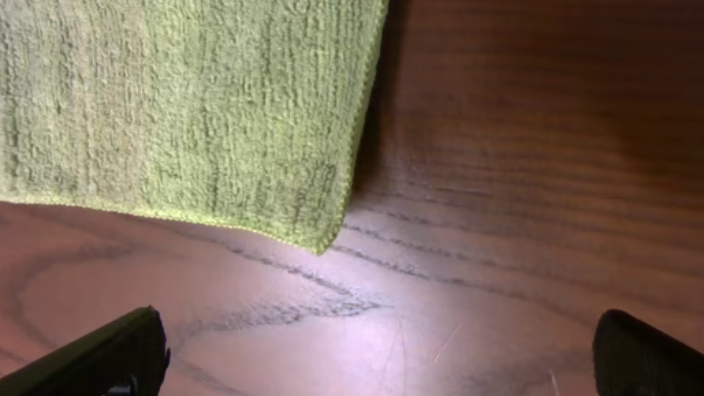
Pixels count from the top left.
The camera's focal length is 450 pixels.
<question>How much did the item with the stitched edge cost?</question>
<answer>Can't tell from the photo.</answer>
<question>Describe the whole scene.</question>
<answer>A light green, textured cloth with a stitched yellow-green edge lies on a dark brown wood-grain surface. Light reflects off the lower part of the surface, where a few scratches show. Two black gripper fingers poke in at the bottom left and bottom right.</answer>
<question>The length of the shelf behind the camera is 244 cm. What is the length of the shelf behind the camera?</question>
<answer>244 cm.</answer>
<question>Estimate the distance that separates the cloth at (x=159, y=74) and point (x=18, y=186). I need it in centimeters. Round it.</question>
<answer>9 centimeters</answer>
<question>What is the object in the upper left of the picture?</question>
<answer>A cloth.</answer>
